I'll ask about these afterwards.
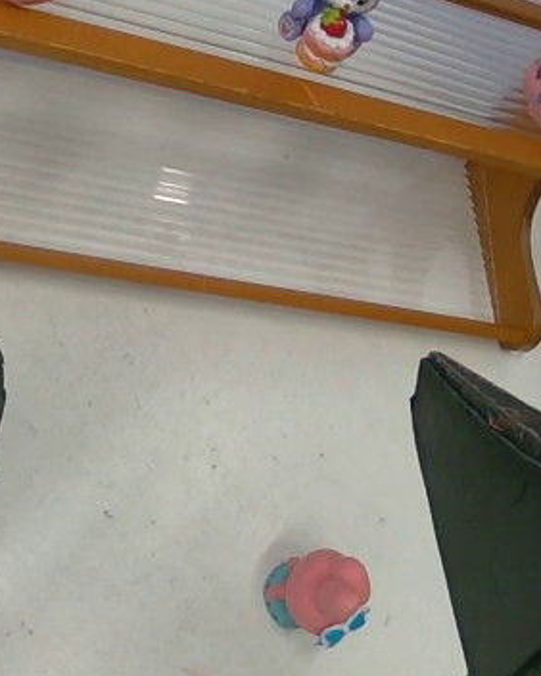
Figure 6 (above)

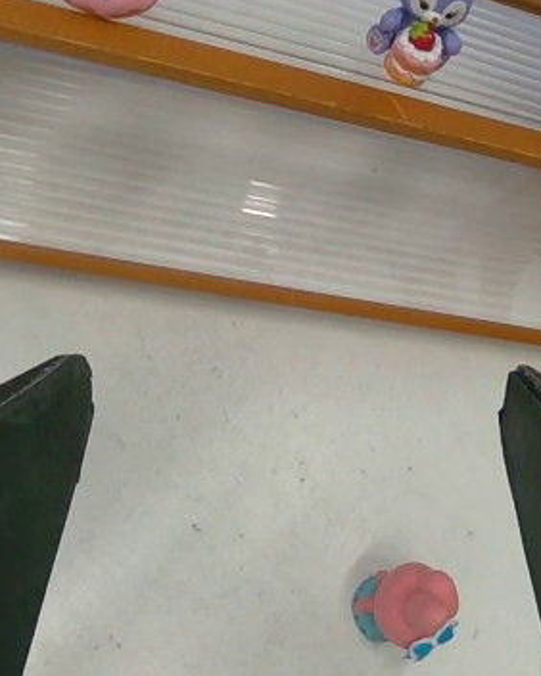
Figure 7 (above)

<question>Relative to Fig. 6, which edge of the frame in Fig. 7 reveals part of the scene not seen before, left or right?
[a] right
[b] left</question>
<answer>[b]</answer>
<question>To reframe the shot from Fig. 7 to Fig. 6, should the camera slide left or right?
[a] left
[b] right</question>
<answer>[b]</answer>
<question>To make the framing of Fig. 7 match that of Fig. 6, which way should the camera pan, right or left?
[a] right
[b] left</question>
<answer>[a]</answer>
